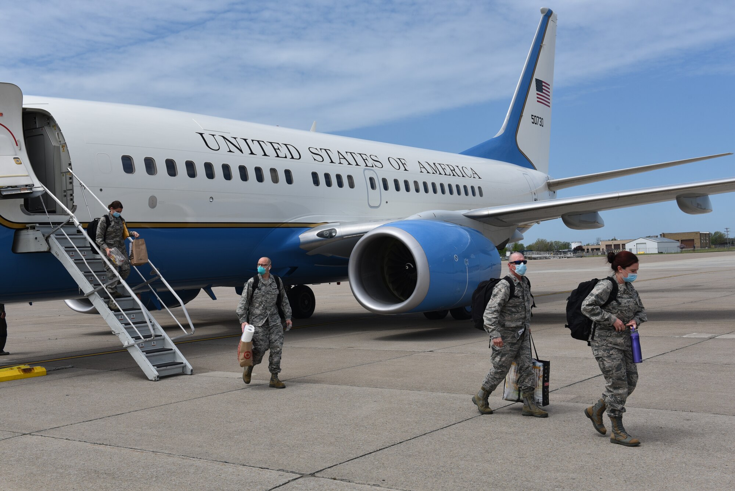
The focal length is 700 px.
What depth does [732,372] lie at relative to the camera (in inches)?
298

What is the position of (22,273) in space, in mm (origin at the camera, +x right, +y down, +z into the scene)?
(-4454, 361, 9016)

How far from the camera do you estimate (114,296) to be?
938 cm

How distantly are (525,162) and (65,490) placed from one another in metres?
18.8

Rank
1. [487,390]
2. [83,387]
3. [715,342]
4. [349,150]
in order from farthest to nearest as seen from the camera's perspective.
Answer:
[349,150]
[715,342]
[83,387]
[487,390]

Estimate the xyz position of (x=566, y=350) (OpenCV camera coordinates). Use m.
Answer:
(2.74, 1.44, 9.59)

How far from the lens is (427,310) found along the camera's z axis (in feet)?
37.0

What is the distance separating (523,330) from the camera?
6141 millimetres

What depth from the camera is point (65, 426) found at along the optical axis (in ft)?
19.8

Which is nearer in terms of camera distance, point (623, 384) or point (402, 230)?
point (623, 384)

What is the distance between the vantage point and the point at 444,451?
501 centimetres

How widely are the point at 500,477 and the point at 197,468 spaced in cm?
204

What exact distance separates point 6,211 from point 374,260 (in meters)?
5.85

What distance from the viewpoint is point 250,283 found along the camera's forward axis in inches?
313

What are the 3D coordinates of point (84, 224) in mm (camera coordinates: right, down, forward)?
(-3851, -290, 9484)

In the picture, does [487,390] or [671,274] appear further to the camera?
[671,274]

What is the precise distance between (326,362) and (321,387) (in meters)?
1.78

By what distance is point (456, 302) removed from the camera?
11641mm

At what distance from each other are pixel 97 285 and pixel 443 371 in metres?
4.71

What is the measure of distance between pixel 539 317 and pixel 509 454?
984 centimetres

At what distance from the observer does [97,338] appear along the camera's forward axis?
1344 cm

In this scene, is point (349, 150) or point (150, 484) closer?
point (150, 484)

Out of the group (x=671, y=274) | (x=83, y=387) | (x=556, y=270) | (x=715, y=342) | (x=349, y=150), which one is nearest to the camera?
(x=83, y=387)
